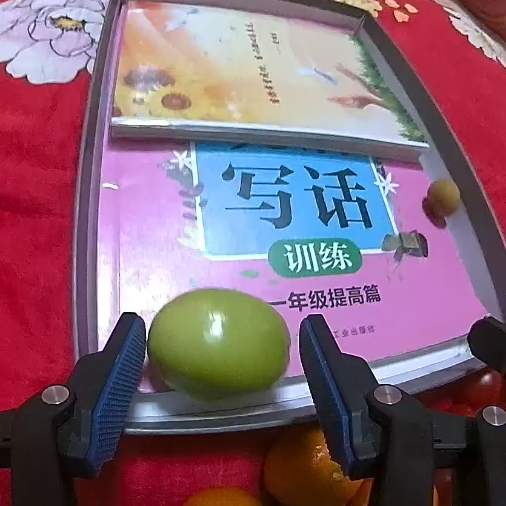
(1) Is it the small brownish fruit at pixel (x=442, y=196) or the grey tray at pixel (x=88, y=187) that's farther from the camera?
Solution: The small brownish fruit, by depth.
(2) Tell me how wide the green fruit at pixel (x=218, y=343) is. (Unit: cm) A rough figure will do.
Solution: The green fruit at pixel (x=218, y=343): about 5 cm.
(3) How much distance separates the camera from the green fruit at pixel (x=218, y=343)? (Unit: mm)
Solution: 111 mm.
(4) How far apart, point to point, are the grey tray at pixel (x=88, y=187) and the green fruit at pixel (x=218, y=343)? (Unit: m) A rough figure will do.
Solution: My estimate is 0.09 m.
